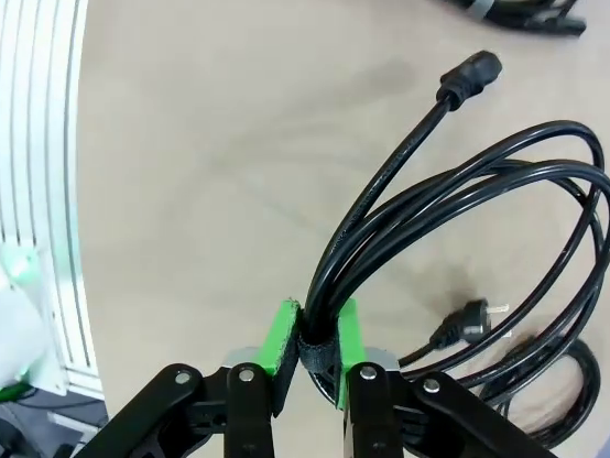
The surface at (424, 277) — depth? 272 millimeters
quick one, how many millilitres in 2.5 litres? 2.5 litres is 2500 millilitres.
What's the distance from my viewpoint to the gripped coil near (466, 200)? 121 millimeters
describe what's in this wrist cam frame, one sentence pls A gripper with green-lined black fingers is holding a bundled black power cable over a beige surface, with more black cables lying nearby and ribbed metal strips along the left side.
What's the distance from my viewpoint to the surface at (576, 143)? 240 millimeters
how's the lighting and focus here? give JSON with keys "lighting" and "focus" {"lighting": "bright, with some washed-out areas at the left", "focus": "mostly sharp on the gripper and held item, a bit soft elsewhere"}
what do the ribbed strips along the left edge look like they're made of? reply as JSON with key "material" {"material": "metal, probably aluminum"}
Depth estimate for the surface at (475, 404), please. 87 millimeters
